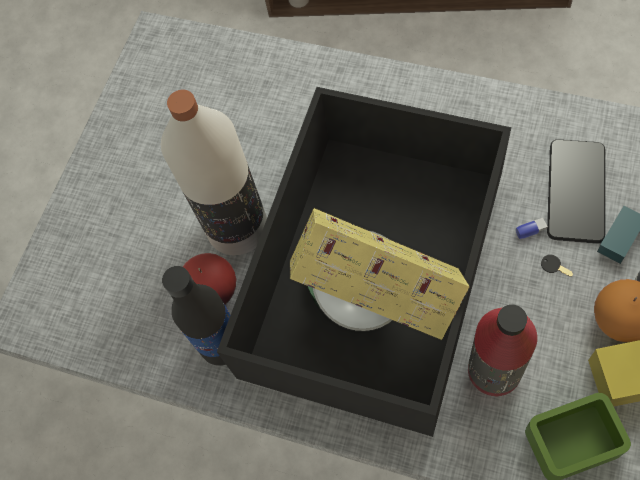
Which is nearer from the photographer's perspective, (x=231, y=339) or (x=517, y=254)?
(x=231, y=339)

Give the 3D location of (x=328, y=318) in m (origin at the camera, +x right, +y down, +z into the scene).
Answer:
(0.011, 0.103, 1.079)

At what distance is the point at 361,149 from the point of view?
118.0 centimetres

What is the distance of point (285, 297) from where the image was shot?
1.097 metres

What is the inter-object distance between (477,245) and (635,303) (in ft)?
0.657

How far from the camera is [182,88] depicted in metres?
1.260

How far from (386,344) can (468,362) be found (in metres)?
0.106

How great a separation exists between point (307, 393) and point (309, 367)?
0.182ft

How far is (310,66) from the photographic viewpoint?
1.252m

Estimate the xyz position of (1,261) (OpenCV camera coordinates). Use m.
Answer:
(-0.768, 0.052, 1.978)

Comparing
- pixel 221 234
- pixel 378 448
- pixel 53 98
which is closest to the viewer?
pixel 378 448

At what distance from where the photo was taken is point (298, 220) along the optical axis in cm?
113.5

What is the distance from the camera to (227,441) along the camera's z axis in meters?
1.743

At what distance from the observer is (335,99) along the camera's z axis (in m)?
1.089

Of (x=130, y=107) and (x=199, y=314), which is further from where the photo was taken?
(x=130, y=107)

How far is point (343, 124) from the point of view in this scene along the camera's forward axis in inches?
44.91

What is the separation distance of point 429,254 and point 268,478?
807 millimetres
